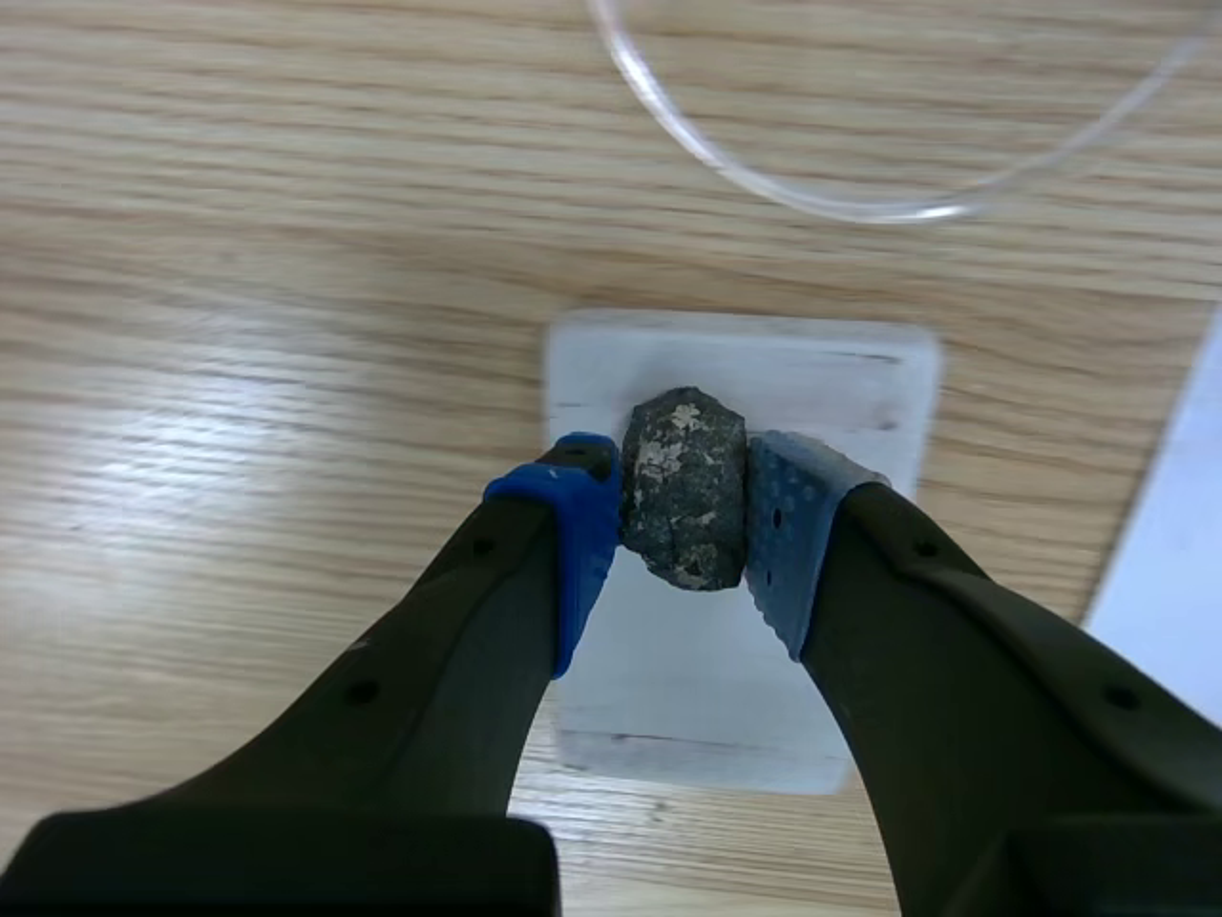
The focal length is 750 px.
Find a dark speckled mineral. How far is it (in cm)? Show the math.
Pixel: (684, 444)
Opposite edges: (625, 489), (743, 489)
Size in pixels = 743 - 625 = 118 px
True size ≈ 2.0 cm
Distance from the camera = focal length · true size / size in pixels = 750 · 2.0 / 118 = 12.7 cm
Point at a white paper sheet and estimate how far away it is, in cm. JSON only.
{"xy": [1156, 612], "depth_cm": 14.2}
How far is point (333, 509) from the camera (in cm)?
15.2
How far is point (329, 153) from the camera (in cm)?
11.9
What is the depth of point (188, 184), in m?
0.124
